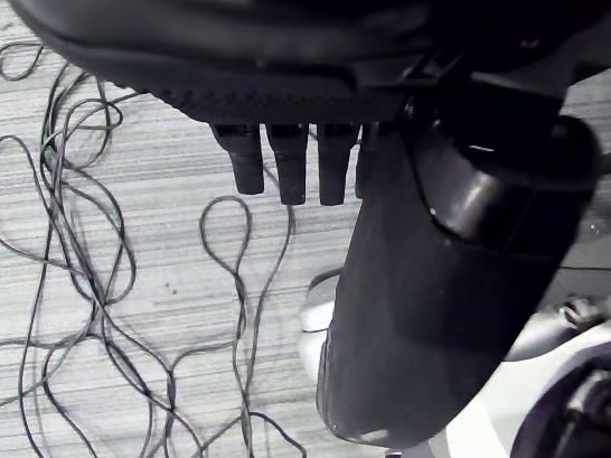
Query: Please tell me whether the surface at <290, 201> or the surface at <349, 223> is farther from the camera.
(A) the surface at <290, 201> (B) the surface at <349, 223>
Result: B
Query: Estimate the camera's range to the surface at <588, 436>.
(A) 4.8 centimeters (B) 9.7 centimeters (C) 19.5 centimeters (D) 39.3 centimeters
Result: B
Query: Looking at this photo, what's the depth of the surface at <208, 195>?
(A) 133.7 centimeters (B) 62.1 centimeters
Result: B
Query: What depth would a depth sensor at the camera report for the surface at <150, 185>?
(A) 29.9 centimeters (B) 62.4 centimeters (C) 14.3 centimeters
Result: B
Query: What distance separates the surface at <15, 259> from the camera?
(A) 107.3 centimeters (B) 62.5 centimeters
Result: B
